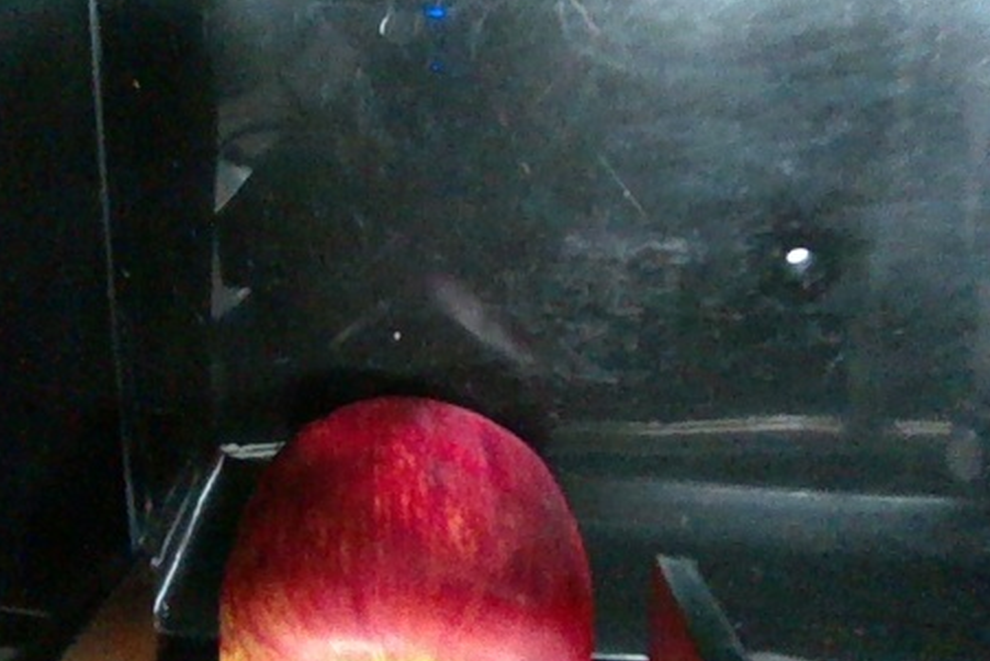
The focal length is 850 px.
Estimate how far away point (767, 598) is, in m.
0.217
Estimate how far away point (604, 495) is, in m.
0.207
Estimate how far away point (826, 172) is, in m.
0.179
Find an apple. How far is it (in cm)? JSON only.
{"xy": [407, 607], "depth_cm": 13.7}
